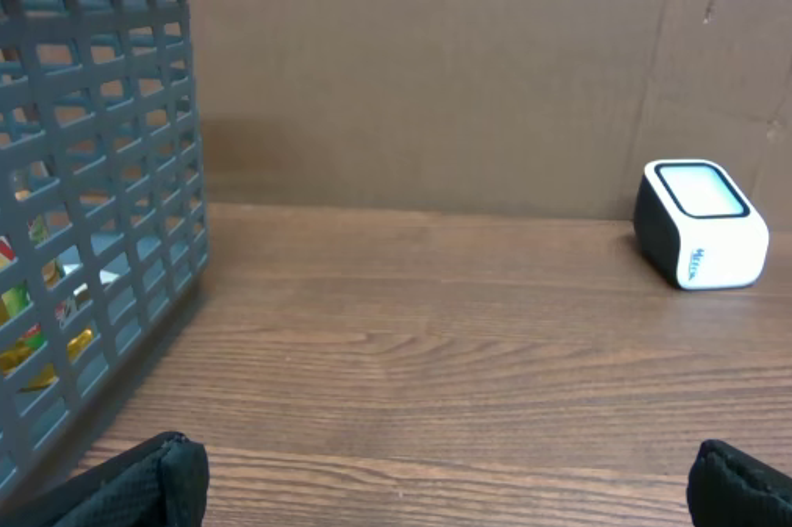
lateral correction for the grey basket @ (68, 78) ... 17 cm to the left
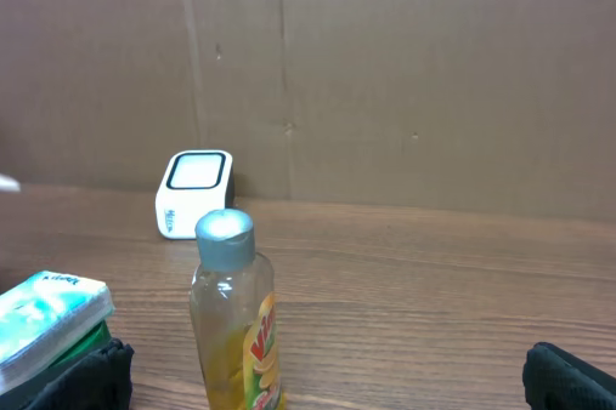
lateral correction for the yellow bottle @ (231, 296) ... 6 cm to the left
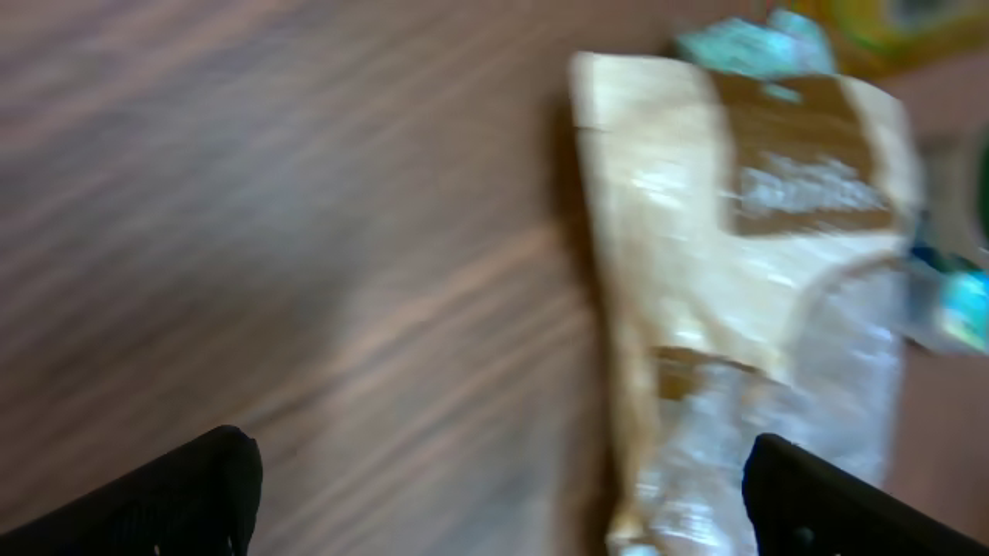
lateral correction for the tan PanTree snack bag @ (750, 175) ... 8 cm to the right
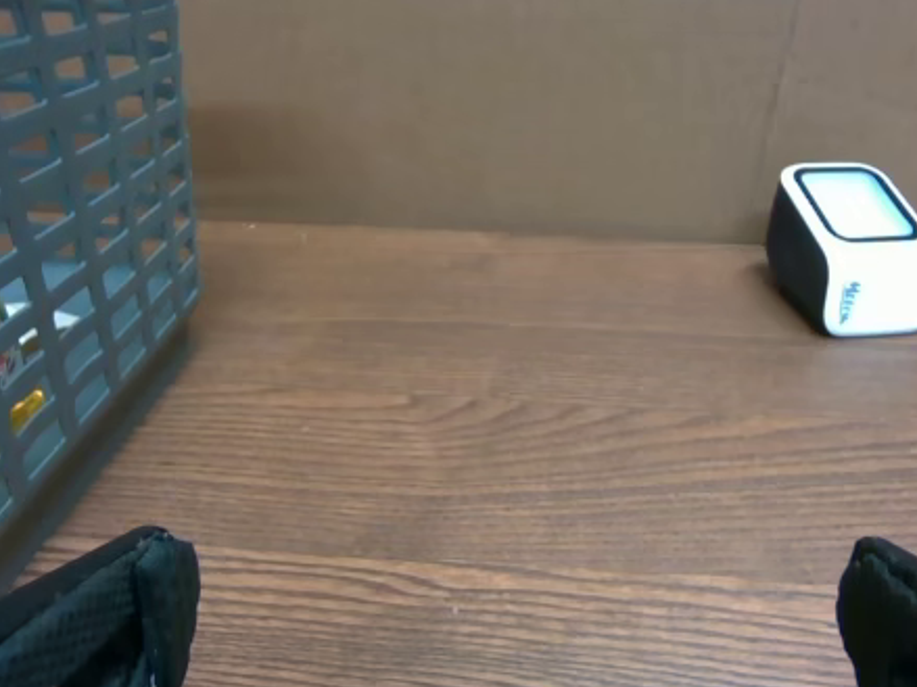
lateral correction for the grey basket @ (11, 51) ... 17 cm to the left
